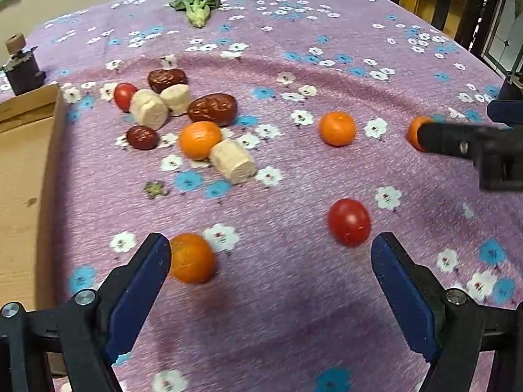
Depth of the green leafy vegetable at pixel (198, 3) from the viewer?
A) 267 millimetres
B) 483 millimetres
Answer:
B) 483 millimetres
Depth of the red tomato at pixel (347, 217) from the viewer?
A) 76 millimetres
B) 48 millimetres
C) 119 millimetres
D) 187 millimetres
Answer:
D) 187 millimetres
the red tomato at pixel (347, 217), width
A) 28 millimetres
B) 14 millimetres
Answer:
A) 28 millimetres
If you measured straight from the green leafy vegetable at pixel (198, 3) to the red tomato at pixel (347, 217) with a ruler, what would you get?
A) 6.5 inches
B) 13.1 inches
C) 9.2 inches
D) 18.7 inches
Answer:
D) 18.7 inches
